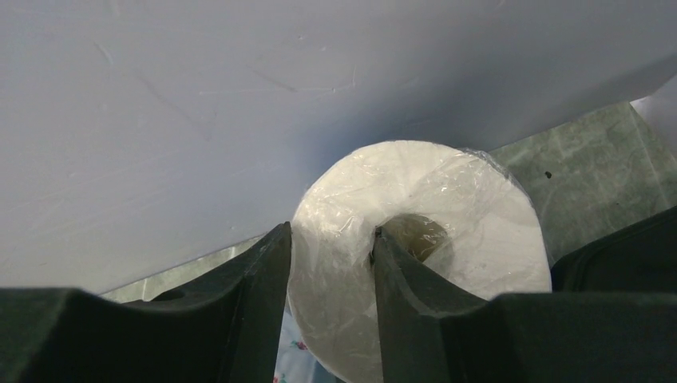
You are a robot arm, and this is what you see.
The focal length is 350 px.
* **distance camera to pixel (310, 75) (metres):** 0.14
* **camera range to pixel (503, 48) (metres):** 0.16
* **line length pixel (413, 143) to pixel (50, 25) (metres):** 0.12
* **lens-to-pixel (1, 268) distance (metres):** 0.18
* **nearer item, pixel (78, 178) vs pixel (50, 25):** pixel (50, 25)
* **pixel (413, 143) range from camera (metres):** 0.15
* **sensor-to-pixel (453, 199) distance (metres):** 0.14
